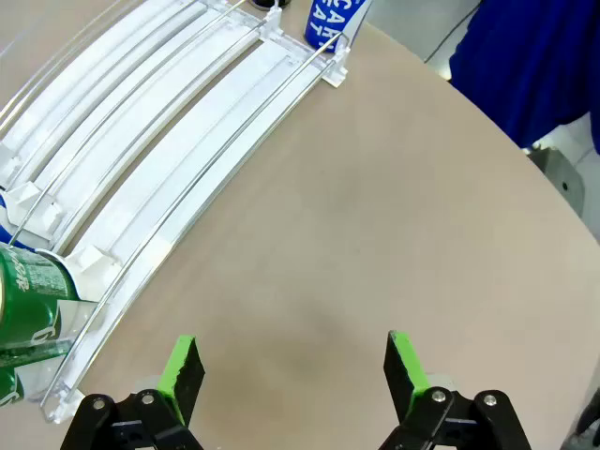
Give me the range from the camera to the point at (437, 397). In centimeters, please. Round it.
9 cm
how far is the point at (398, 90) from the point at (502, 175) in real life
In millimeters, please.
139 mm
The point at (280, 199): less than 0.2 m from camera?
No
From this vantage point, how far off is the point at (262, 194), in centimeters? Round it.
26 cm
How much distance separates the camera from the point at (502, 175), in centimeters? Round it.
31 cm
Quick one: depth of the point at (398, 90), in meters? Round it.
0.31 m
